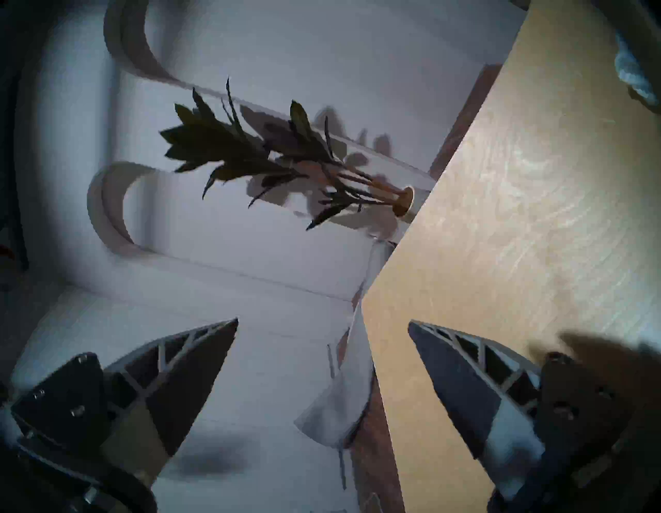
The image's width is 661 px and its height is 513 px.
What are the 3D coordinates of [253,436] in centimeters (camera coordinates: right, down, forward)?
(-47.7, 119.6, 151.6)

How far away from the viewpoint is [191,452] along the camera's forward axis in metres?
1.287

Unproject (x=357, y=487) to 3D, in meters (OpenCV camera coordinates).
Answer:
(0.212, 1.539, 1.432)

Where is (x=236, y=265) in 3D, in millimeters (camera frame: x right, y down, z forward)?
(-733, 87, 2033)

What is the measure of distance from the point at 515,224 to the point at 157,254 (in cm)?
226.1

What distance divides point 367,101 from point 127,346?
2.332 m

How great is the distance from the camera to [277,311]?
211.3 centimetres

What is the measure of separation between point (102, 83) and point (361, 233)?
6.248 feet

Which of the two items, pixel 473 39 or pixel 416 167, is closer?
pixel 473 39

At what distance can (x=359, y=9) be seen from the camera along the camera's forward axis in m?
1.138

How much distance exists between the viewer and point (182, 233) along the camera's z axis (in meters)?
1.831

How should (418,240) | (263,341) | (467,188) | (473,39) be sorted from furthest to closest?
(263,341)
(473,39)
(418,240)
(467,188)

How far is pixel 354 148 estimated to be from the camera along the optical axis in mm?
1422

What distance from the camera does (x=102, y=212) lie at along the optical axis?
63.50 inches

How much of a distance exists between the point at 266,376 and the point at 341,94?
2.045m

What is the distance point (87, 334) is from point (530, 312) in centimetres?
239.7

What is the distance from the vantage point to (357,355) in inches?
71.12

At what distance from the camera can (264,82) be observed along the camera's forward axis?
1.342 meters

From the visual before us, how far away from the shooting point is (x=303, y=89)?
1381 millimetres

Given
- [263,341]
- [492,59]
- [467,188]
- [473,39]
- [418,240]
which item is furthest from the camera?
[263,341]

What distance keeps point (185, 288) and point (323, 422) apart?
1.431 metres

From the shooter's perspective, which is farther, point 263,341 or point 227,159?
point 263,341
